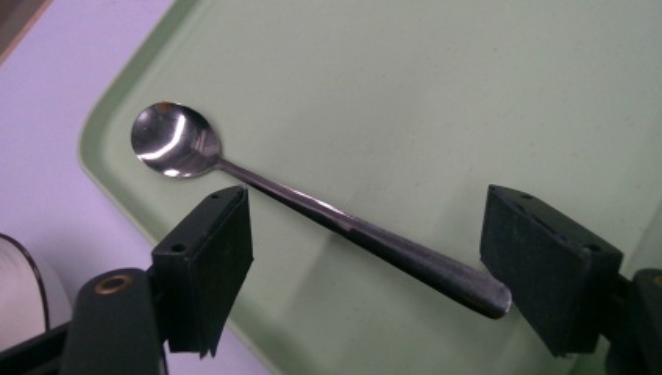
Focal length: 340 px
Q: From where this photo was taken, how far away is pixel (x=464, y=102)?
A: 12.8 cm
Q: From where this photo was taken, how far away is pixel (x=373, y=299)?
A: 11.6 cm
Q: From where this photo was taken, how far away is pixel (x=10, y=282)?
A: 17.8 cm
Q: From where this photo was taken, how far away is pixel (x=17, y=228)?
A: 20.9 cm
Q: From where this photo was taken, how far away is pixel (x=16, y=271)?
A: 17.5 cm
